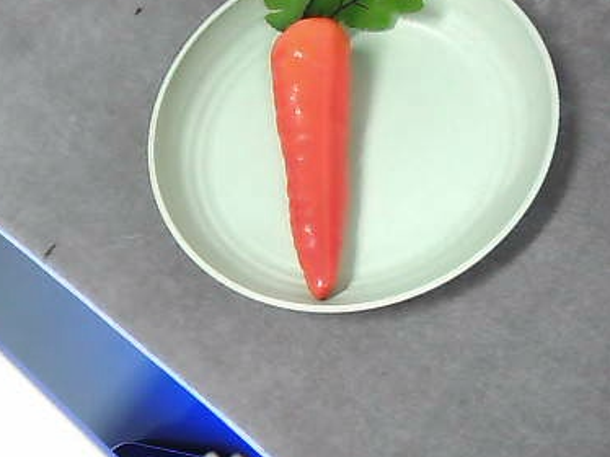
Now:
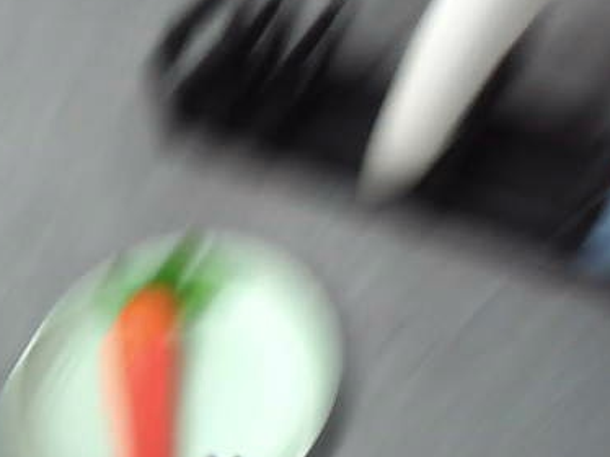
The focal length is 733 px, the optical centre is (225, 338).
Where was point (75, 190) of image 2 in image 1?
out of view
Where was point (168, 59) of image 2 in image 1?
out of view
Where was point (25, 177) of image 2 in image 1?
out of view
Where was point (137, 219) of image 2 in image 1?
out of view
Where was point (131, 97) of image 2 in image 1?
out of view
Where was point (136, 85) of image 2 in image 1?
out of view
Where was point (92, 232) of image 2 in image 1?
out of view
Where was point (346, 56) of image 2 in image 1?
out of view
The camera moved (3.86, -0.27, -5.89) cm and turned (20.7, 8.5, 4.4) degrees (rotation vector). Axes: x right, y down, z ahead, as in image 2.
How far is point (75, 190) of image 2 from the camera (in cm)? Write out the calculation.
In image 1: out of view, so can't triangulate
Estimated depth ≈ 59.3 cm
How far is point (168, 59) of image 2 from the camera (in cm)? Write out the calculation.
In image 1: out of view, so can't triangulate
Estimated depth ≈ 54.6 cm
